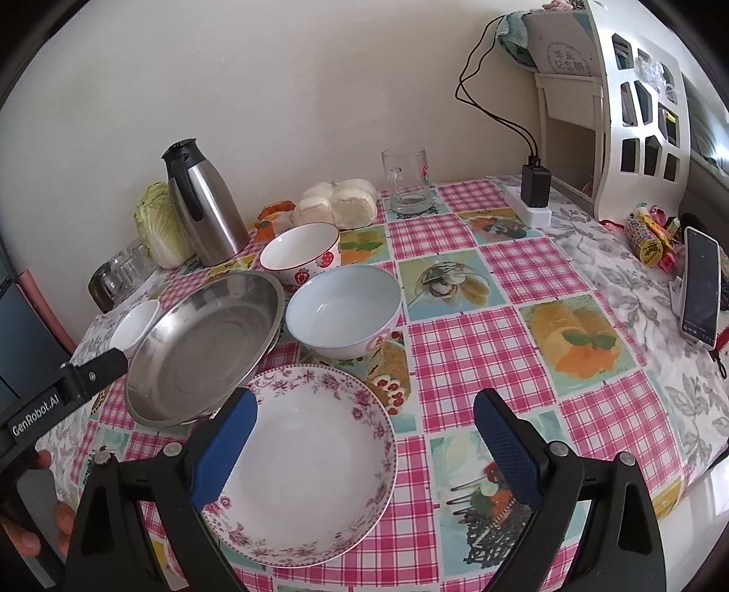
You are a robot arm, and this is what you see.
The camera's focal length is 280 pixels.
**checking depth order, the flowered plate at pixel (310, 465) or pixel (265, 89) nearer the camera?**
the flowered plate at pixel (310, 465)

**What's the camera's distance to the table at pixel (479, 337)?**
0.267 metres

**At what distance from the camera does pixel (405, 138) appear?**
0.555 metres

**How far off is pixel (295, 260) from whoever took this picture?**
0.414 metres

